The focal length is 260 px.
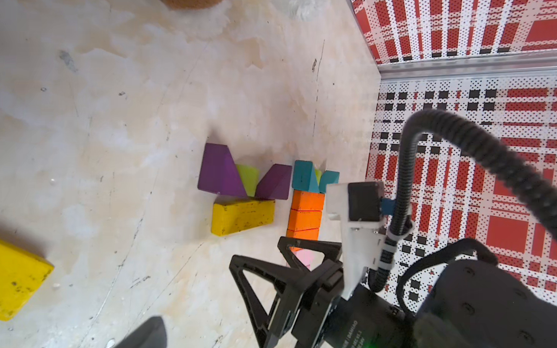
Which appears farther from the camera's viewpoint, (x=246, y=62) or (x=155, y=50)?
(x=246, y=62)

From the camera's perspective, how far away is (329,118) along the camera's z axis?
46.4 cm

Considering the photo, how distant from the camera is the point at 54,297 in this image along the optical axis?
165 millimetres

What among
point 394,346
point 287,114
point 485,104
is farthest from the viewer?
point 485,104

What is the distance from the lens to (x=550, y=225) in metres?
0.07

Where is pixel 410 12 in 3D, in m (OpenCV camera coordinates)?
(0.277, -0.316, 0.540)

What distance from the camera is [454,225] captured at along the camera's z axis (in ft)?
2.03

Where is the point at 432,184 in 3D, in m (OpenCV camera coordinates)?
(0.403, 0.025, 0.657)

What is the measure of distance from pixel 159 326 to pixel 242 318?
257 millimetres

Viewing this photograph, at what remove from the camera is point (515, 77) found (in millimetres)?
592

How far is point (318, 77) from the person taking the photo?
0.42 meters

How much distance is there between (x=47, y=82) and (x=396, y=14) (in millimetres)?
618

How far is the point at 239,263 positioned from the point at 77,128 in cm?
15.8

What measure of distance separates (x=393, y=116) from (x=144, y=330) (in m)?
0.77

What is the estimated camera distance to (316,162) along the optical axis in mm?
440

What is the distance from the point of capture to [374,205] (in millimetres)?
204

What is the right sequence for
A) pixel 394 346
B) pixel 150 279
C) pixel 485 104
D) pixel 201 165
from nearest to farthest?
pixel 394 346, pixel 150 279, pixel 201 165, pixel 485 104

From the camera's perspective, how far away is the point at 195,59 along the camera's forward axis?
0.23 m

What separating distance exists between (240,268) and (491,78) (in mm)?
738

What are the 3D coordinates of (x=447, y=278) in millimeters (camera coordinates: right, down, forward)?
(105, 61, 153)

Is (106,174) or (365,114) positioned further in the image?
(365,114)

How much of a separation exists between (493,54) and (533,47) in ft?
0.23
